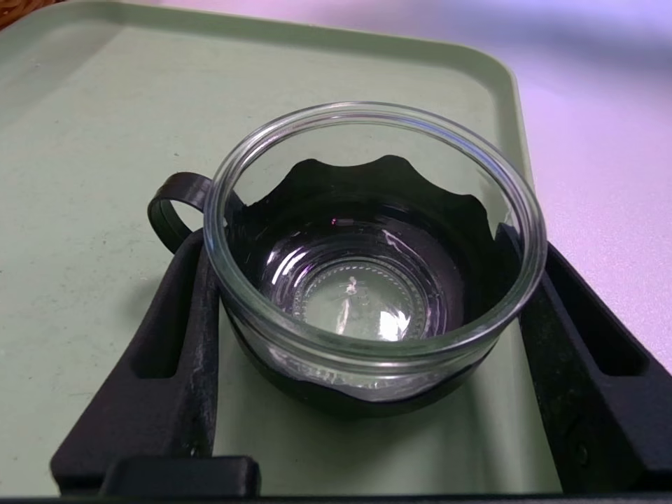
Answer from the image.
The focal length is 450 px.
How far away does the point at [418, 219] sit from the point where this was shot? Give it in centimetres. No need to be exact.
13

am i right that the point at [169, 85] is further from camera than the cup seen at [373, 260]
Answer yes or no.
yes

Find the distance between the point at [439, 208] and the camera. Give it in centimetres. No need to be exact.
13

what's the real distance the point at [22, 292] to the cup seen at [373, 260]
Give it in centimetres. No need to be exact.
12

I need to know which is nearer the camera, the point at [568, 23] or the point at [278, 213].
point at [278, 213]

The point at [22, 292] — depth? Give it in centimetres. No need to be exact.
15

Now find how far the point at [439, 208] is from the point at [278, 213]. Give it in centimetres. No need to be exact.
5

